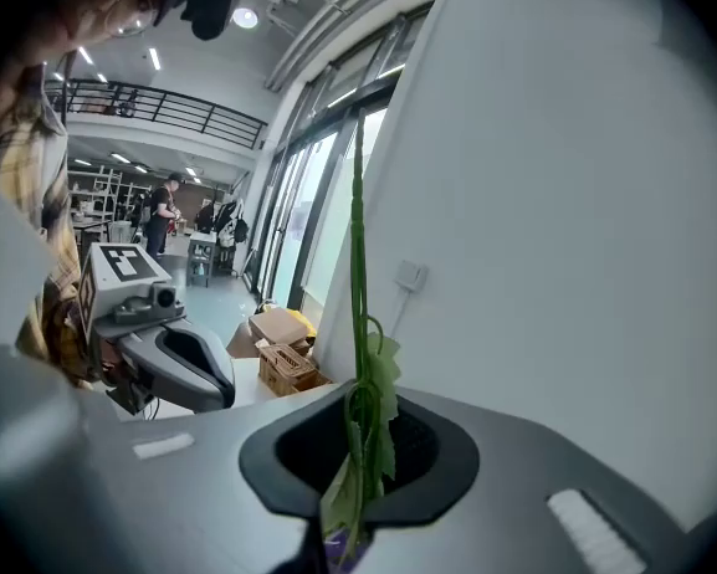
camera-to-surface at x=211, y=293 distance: 2.55 m.
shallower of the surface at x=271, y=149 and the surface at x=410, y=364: The surface at x=410, y=364.
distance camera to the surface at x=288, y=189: 2.24 m.
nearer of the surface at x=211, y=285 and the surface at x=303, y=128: The surface at x=303, y=128.
